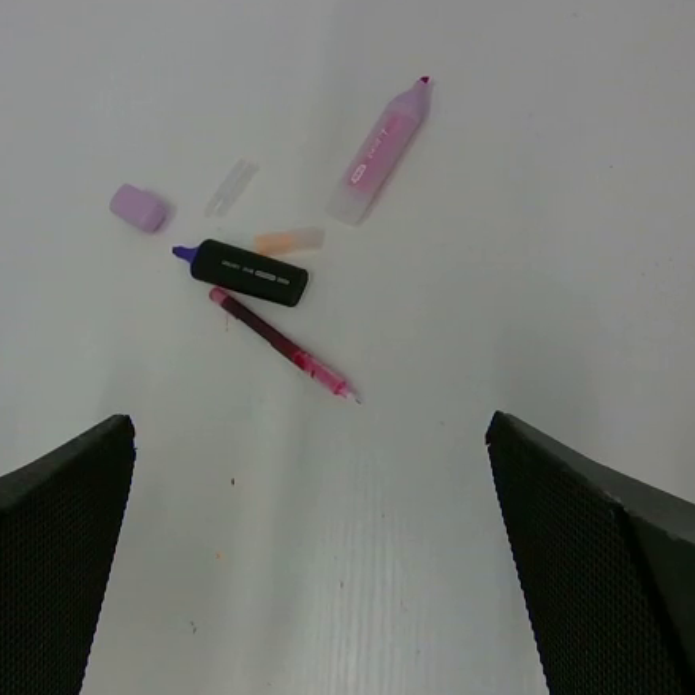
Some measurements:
Could you estimate how far the small purple cap at column 141, row 209 is from the fingertips of the gripper, in cm? Round it.
Answer: 32 centimeters
How much does the wrist need to advance for the fingertips to be even with the pink-red pen at column 293, row 352, in cm? Round it.
Answer: 14 centimeters
Let me know the depth of the lilac marker at column 385, row 146. Use cm. Round it.
Answer: 38 centimeters
Say whether the pink-red pen at column 293, row 352 is left of the gripper.
Answer: yes
How far left or right of the fingertips is the lilac marker at column 385, row 146, in cm? Round it.
Answer: right 5 centimeters
